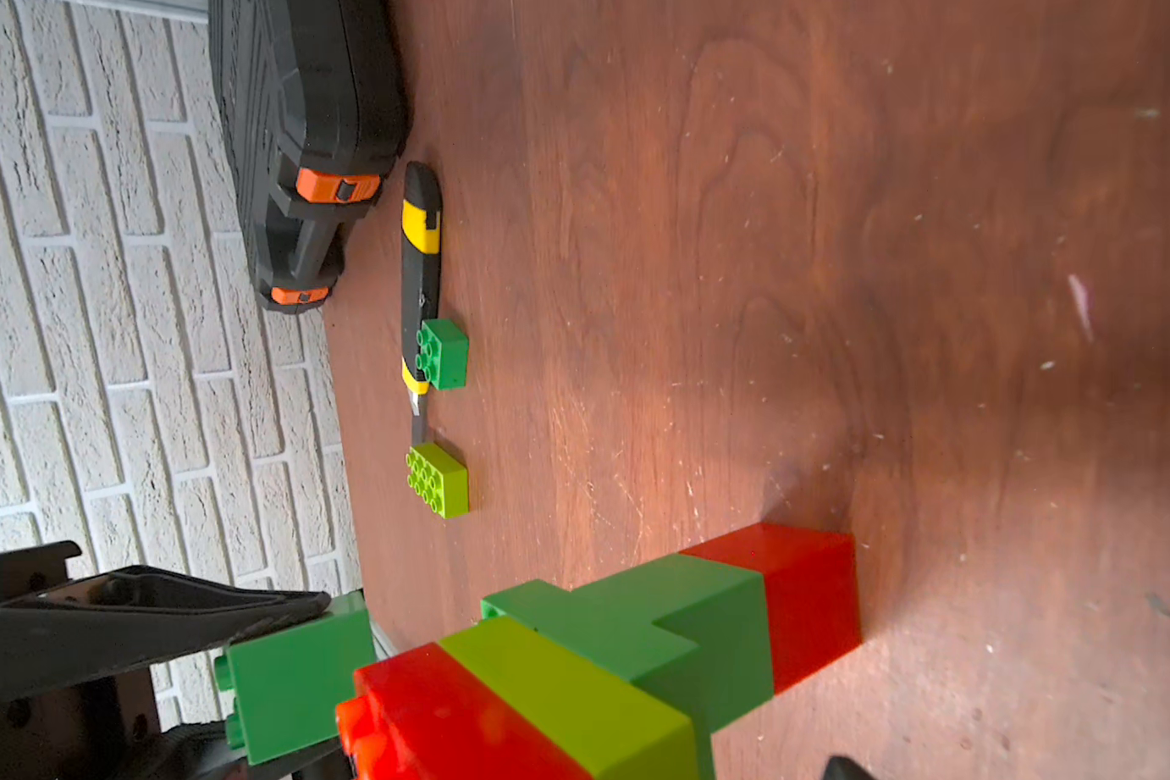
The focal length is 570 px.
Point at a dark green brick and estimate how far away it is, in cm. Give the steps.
Location: (301, 675)
Opposite edges: (283, 631), (331, 738)
Size in the image = √((331 - 283)² + (738 - 631)²) = 117 px
Physical size ≈ 3.0 cm
Depth = focal length · physical size / size in the image = 570 · 3.0 / 117 = 14.6 cm
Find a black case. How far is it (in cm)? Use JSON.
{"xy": [308, 120], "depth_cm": 33.6}
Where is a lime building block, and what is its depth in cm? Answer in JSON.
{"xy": [598, 702], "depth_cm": 10.3}
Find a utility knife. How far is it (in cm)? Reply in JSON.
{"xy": [422, 262], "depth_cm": 35.6}
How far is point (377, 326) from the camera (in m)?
0.49
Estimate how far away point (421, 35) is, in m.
0.33
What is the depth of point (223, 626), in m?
0.17
